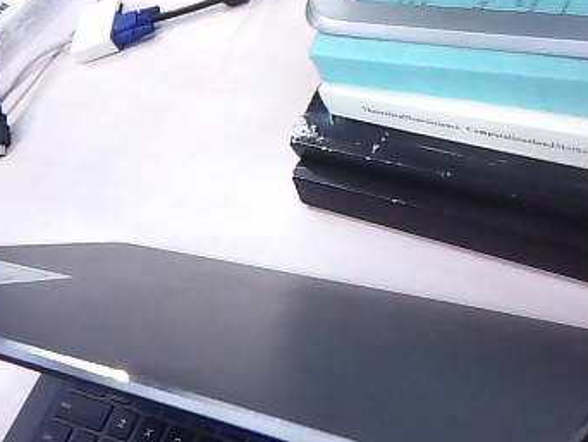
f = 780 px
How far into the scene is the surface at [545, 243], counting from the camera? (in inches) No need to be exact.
It's about 15 in away.
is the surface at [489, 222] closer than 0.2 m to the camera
No.
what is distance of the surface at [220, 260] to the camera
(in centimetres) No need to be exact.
49 cm, roughly.
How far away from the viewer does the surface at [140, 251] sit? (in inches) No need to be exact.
It's 19 in away.
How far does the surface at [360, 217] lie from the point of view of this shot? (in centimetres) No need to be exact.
Approximately 46 cm.
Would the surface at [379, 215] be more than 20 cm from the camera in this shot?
Yes.
